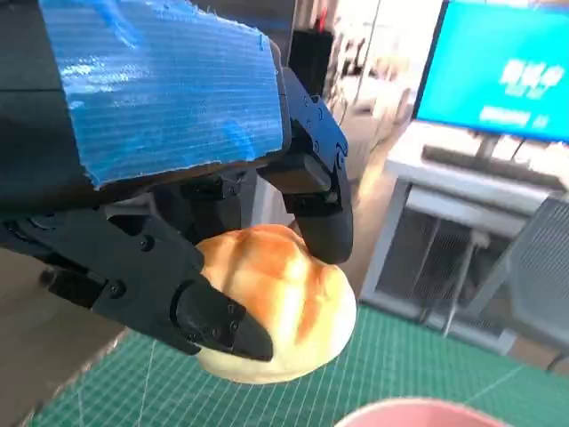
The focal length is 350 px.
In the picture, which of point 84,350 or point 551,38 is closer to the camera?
point 84,350

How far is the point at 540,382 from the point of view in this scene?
15.09 inches

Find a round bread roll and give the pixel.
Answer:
(280, 307)

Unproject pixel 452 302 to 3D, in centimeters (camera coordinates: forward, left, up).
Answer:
(108.0, -52.5, -27.2)

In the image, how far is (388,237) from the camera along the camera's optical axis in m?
1.46

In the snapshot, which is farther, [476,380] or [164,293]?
[476,380]

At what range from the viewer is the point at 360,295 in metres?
1.61

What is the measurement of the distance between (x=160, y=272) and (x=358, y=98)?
10.472ft

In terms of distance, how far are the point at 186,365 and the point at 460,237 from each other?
4.365 ft

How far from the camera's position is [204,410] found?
0.938ft

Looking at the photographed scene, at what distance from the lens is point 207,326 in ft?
0.31

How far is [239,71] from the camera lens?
7.4 centimetres

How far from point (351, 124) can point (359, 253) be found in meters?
1.35

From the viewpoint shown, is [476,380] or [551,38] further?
[551,38]

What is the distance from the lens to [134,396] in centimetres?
28.5

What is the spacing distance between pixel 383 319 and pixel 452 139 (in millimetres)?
1124

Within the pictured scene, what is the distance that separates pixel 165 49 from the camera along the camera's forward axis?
61 millimetres

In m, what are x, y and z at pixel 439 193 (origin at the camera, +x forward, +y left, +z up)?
(1.054, -0.473, 0.067)
